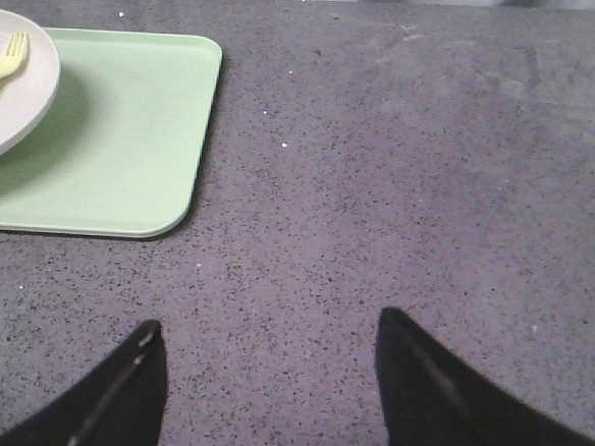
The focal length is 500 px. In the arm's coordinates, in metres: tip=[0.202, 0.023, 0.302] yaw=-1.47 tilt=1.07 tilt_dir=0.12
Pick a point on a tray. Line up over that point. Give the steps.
Tray: pixel (107, 167)
Where the gripper would land: below the picture
Gap right in the picture: about -0.144 m
Gap up in the picture: about 0.256 m
Picture right, in the arm's axes = (cos(yaw), sin(yaw)) = (cos(-1.47), sin(-1.47)) = (0.101, -0.995)
Picture up, in the arm's axes = (-sin(yaw), cos(yaw)) = (0.995, 0.101)
Move = gap right * picture right + gap up * picture up = -0.144 * (0.101, -0.995) + 0.256 * (0.995, 0.101) = (0.240, 0.169) m
Target = tip + move = (0.202, 0.023) + (0.240, 0.169) = (0.442, 0.192) m
Length of the move = sqrt(0.240^2 + 0.169^2) = 0.294 m
Lined up before the move (within 0.02 m)? 0.294 >= 0.02, so no
